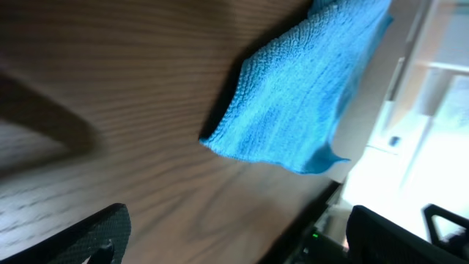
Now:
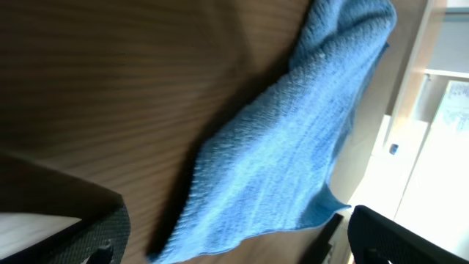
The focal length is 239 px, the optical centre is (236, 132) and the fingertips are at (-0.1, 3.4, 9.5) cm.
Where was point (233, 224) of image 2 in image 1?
[256, 138]
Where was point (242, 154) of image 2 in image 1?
[271, 69]
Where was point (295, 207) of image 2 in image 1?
[302, 152]
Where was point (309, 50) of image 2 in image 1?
[324, 3]
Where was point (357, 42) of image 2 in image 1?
[364, 0]
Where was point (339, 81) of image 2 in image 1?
[347, 35]
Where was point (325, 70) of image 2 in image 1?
[336, 19]
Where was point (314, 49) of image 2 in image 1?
[328, 2]
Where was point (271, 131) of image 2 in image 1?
[292, 58]
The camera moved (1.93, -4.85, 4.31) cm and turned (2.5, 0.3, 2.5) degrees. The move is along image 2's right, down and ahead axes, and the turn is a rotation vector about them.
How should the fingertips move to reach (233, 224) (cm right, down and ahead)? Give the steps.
Same point in image 1: (256, 138)
Lens distortion: small
With the camera's turn undone = (256, 138) rotated by (-2.5, -0.3, -2.5) degrees = (255, 148)
Parallax in y = 148 - 224 = -76 px
Pixels from centre = 148 - 132 = 16 px
Depth = (focal length · move down - pixels from centre · move ahead) / parallax = (239 · (-4.85) - 16 · 4.31) / (-76) = (-1159.15 - 68.96) / (-76) = -1228.11 / (-76) = 16.2 cm
Right of the camera = (x - centre x) · depth / focal length = (233 - 236) · 16.2 / 239 = -0.2 cm
Down from the camera = (y - centre y) · depth / focal length = (224 - 132) · 16.2 / 239 = 6.2 cm
Offset = (right, down, depth) - fingertips = (-0.2, 6.2, 16.2) - (-0.1, 3.4, 9.5) = (-0.1, 2.8, 6.7) cm
Between the fingers? no
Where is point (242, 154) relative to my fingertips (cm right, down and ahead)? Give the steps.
Same point in image 1: (271, 69)
Lens distortion: small
With the camera's turn undone = (271, 69) rotated by (-2.5, -0.3, -2.5) degrees = (267, 79)
Parallax in y = 79 - 154 = -75 px
Pixels from centre = 79 - 132 = -53 px
Depth = (focal length · move down - pixels from centre · move ahead) / parallax = (239 · (-4.85) - (-53) · 4.31) / (-75) = (-1159.15 - (-228.43)) / (-75) = -930.72 / (-75) = 12.4 cm
Right of the camera = (x - centre x) · depth / focal length = (242 - 236) · 12.4 / 239 = 0.3 cm
Down from the camera = (y - centre y) · depth / focal length = (154 - 132) · 12.4 / 239 = 1.1 cm
Offset = (right, down, depth) - fingertips = (0.3, 1.1, 12.4) - (-0.1, 3.4, 9.5) = (0.4, -2.3, 2.9) cm
Between the fingers? no
